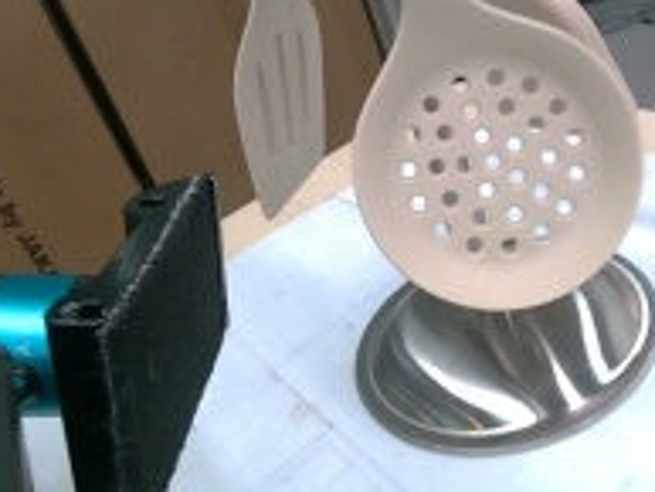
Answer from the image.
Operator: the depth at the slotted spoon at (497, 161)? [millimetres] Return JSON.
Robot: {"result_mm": 258}
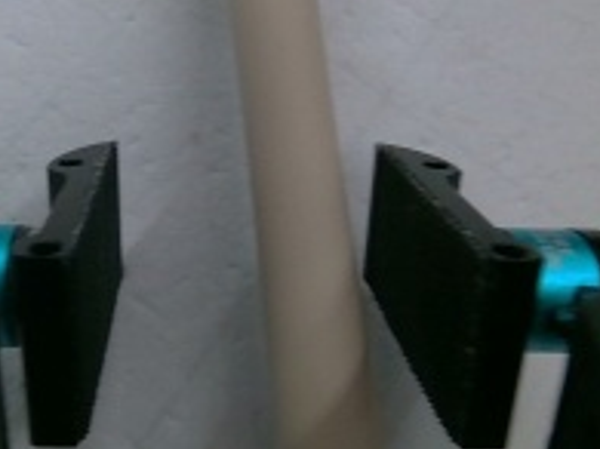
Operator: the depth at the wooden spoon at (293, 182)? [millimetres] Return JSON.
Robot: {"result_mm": 95}
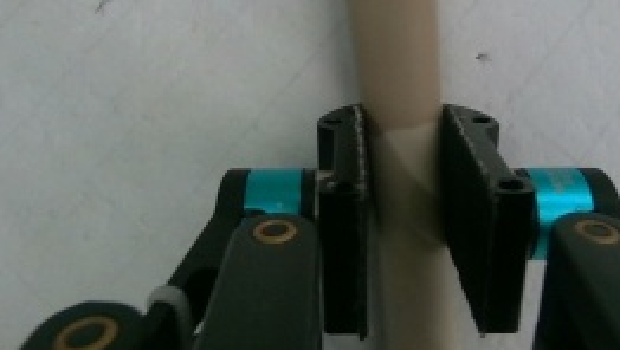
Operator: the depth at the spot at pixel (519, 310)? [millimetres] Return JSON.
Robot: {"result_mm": 75}
